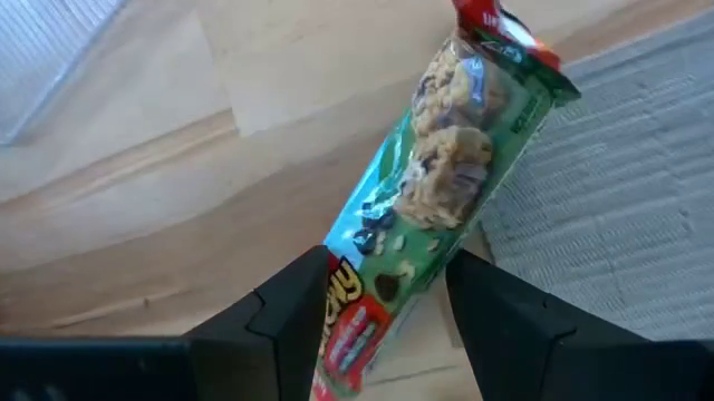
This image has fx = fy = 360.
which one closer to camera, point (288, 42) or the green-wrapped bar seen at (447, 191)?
green-wrapped bar seen at (447, 191)
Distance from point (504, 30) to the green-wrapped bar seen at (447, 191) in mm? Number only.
37
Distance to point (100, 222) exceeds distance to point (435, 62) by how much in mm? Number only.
53
